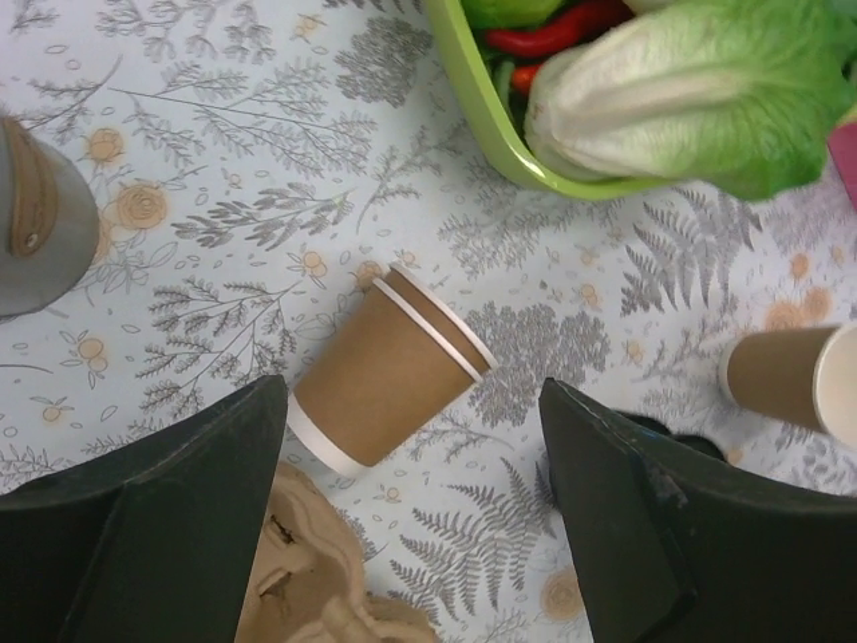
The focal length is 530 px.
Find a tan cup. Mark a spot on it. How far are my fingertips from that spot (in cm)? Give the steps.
Where the fingertips would meet: at (413, 390), depth ≈ 14.9 cm
Tan cup: at (403, 358), depth ≈ 27.5 cm
Forward = object depth - fingertip depth = 27.5 - 14.9 = 12.6 cm
Right of the fingertips ≈ -0.6 cm
Down from the fingertips ≈ -0.1 cm
Distance = √(forward² + right² + down²) = √(12.6² + (-0.6)² + (-0.1)²) = 12.6 cm
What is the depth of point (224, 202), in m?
0.322
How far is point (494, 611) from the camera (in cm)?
37.6
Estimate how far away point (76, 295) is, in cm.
30.2
